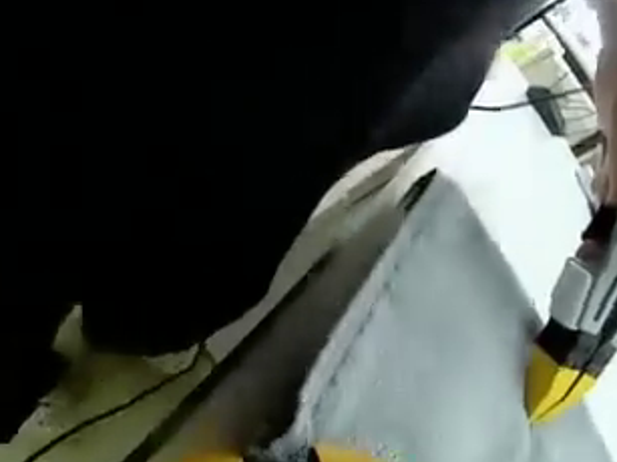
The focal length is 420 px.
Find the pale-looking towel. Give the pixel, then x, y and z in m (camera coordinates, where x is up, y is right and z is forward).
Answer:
(445,374), at (-0.062, 0.061, 0.172)

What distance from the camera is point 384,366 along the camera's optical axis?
0.500ft

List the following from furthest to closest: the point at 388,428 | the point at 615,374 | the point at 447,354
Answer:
the point at 615,374 → the point at 447,354 → the point at 388,428

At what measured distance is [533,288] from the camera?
29.3 cm

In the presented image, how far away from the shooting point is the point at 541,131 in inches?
21.45

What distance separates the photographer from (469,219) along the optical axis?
22.8cm

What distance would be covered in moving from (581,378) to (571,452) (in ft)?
0.256

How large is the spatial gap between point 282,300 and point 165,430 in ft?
0.214

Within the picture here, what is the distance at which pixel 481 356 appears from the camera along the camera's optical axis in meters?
0.192

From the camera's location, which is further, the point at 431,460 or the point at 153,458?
the point at 431,460

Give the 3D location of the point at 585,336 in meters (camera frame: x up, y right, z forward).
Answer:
(-0.051, 0.146, 0.182)

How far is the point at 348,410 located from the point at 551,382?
0.418ft

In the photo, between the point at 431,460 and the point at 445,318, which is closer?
the point at 431,460

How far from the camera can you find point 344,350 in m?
0.138

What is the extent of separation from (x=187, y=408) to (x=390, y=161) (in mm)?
177

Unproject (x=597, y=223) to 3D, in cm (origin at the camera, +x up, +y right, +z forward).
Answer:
(0.6, 14.5, 17.7)

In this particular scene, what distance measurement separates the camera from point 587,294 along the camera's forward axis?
174 millimetres

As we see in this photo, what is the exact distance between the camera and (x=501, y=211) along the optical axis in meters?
0.306
